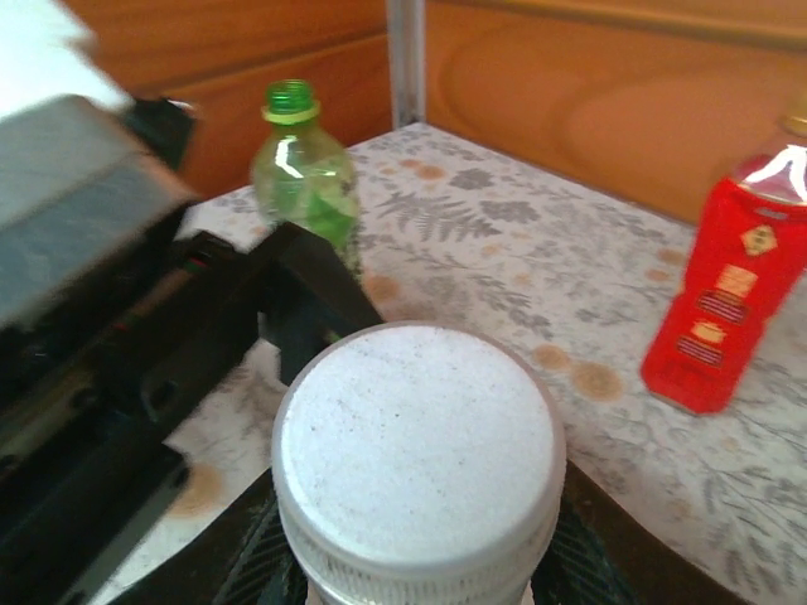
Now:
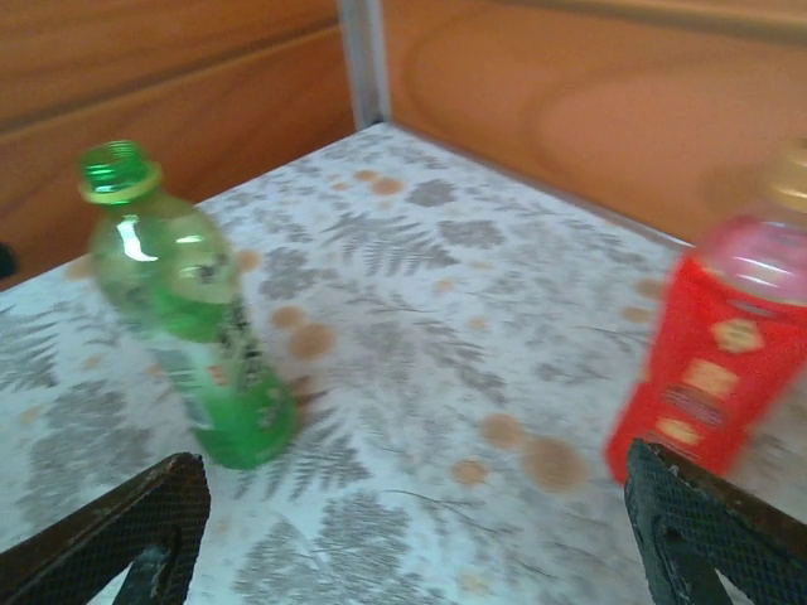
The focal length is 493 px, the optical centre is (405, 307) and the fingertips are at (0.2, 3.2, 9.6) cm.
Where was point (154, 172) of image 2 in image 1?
[315, 106]
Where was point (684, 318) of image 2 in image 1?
[719, 231]
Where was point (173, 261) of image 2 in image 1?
[323, 174]
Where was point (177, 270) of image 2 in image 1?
[327, 179]
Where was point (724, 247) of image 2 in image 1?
[750, 170]
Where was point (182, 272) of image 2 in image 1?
[330, 182]
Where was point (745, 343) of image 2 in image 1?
[765, 246]
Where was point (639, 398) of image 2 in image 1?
[675, 312]
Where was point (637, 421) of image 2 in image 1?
[673, 331]
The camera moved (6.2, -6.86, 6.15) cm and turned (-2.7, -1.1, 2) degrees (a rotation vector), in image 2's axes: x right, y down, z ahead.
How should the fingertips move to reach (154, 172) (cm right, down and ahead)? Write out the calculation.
Same point in image 1: (315, 106)
Lens distortion: small
Without the rotation = (315, 106) rotated by (2.7, 1.1, -2) degrees = (316, 82)
Disparity in x = 316 - 154 = 162 px
Pixels from centre = 316 - 405 = -89 px
Depth = (focal length × move right - pixels from centre × move ahead) / disparity = (493 × 6.2 - (-89) × 6.15) / 162 = (3056.6 - (-547.35)) / 162 = 3603.95 / 162 = 22.2 cm
Right of the camera ≈ -11.4 cm
Down from the camera ≈ -6.2 cm
From the fingertips = (right, down, depth) - fingertips = (-11.4, -6.2, 22.2) - (0.2, 3.2, 9.6) = (-11.6, -9.4, 12.6) cm
Is that point where the fingertips would close? no
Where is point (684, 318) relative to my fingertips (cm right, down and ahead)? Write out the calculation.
Same point in image 1: (719, 231)
Lens distortion: small
Without the rotation = (719, 231) rotated by (2.7, 1.1, -2) degrees = (732, 195)
Disparity in y = 195 - 318 = -123 px
Pixels from centre = 195 - 307 = -112 px
Depth = (focal length × move down - pixels from centre × move ahead) / disparity = (493 × (-6.86) - (-112) × 6.15) / (-123) = (-3381.98 - (-688.8)) / (-123) = -2693.18 / (-123) = 21.9 cm
Right of the camera = (x - centre x) × depth / focal length = (684 - 405) × 21.9 / 493 = 12.4 cm
Down from the camera = (y - centre y) × depth / focal length = (318 - 307) × 21.9 / 493 = 0.5 cm
From the fingertips = (right, down, depth) - fingertips = (12.4, 0.5, 21.9) - (0.2, 3.2, 9.6) = (12.2, -2.7, 12.3) cm
Is that point where the fingertips would close? no
